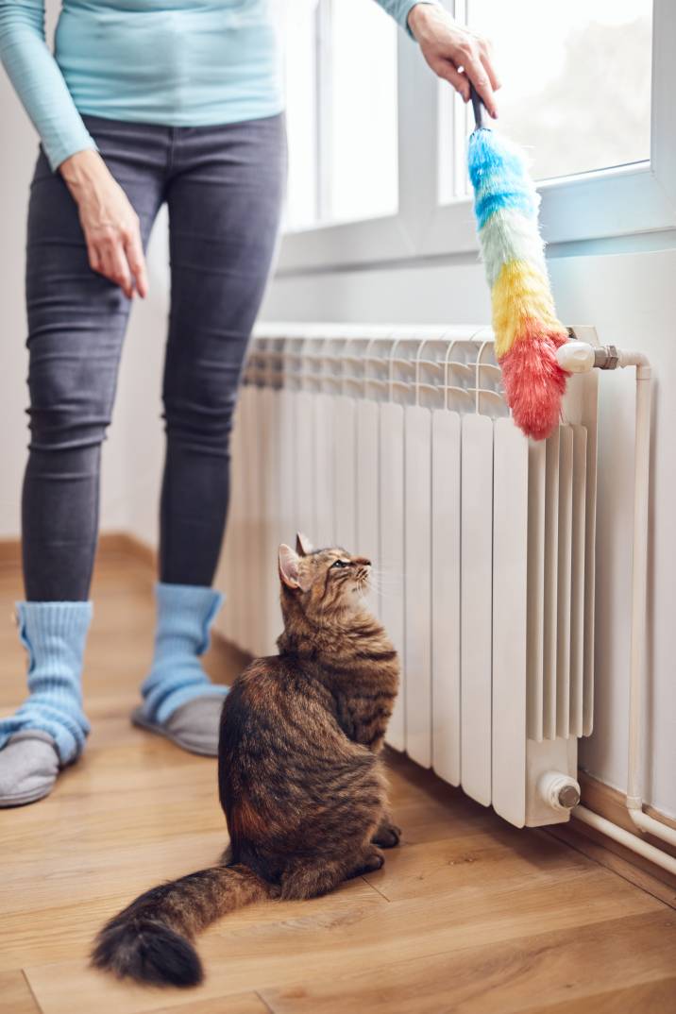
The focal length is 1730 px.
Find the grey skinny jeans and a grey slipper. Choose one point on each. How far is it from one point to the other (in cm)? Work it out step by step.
Grey skinny jeans: at (196, 346), depth ≈ 252.6 cm
Grey slipper: at (189, 724), depth ≈ 253.1 cm
Difference across the image ≈ 55.1 cm
Depth difference = 253.1 - 252.6 = 0.5 cm
Total distance = sqrt(difference across the image^2 + depth difference^2) = sqrt(55.1^2 + 0.5^2) = 55.1 cm
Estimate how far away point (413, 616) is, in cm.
230.6
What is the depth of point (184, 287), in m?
2.508
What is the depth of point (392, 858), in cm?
215.2
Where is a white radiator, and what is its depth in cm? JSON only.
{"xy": [430, 539], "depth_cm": 225.9}
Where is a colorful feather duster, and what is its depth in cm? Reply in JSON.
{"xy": [517, 278], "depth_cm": 203.3}
